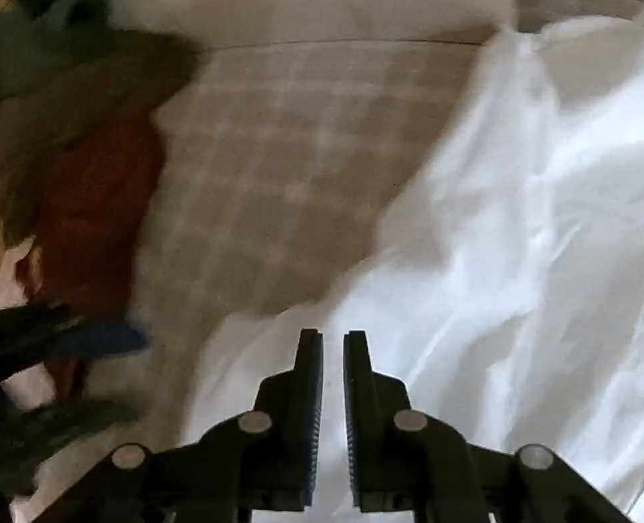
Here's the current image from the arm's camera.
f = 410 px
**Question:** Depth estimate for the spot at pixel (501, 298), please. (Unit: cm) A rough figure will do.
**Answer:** around 20 cm

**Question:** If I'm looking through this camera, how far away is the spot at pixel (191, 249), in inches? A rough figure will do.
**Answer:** around 13 in

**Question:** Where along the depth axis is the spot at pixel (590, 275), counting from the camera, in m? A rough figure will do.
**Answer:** around 0.20 m

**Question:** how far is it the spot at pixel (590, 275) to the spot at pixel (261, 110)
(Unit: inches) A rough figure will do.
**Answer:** around 11 in

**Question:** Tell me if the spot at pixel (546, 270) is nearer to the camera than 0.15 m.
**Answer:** nope

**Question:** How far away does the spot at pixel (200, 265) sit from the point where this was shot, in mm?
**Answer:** around 331 mm

